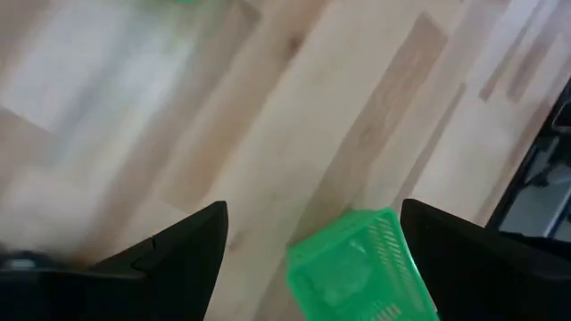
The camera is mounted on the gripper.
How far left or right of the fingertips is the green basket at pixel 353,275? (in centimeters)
About 6.2cm right.

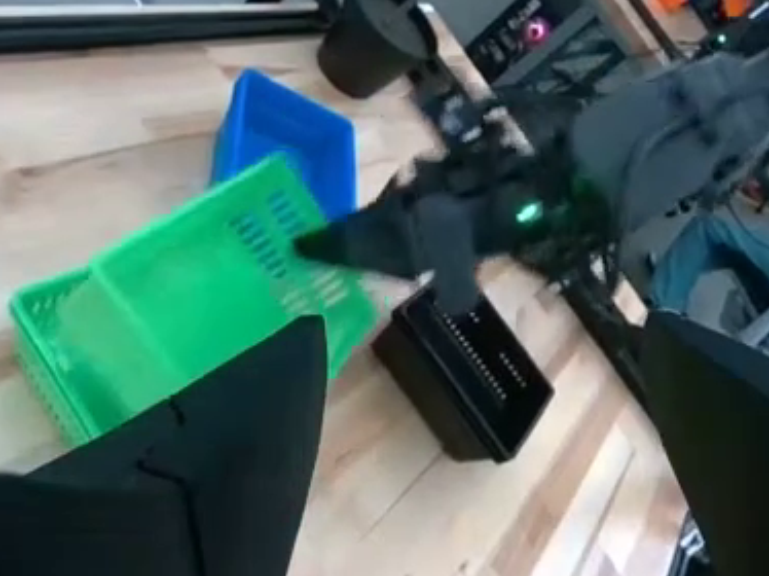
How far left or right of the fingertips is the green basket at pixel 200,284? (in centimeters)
About 14.2cm left.

